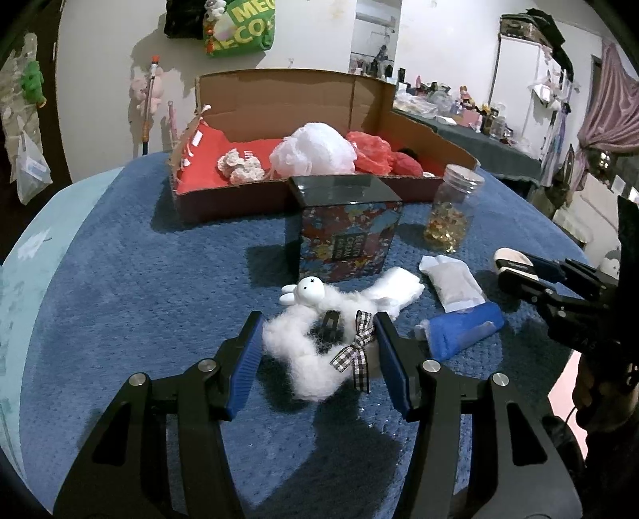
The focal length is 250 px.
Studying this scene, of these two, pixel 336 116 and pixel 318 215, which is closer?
pixel 318 215

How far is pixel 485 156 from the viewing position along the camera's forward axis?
896 mm

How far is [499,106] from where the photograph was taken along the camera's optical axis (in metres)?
1.264

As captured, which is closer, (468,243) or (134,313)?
(134,313)

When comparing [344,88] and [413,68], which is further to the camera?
[413,68]

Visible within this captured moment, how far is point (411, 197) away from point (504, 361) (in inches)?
7.86

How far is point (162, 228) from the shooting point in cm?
19.9

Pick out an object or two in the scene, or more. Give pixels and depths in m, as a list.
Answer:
- cardboard box [288,104]: 0.373 m

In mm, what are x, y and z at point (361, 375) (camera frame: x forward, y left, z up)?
(96, -19, -52)

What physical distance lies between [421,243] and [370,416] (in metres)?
0.164

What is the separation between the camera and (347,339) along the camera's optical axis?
4.11 inches

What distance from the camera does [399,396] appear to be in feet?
0.222

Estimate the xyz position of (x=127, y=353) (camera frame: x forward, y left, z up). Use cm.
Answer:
(10.8, 11.5, -6.0)

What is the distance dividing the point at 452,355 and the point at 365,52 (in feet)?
14.868

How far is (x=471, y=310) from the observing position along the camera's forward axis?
142 millimetres

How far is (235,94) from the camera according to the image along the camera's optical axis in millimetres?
331

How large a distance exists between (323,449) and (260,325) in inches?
2.65

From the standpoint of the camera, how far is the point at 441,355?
0.407ft
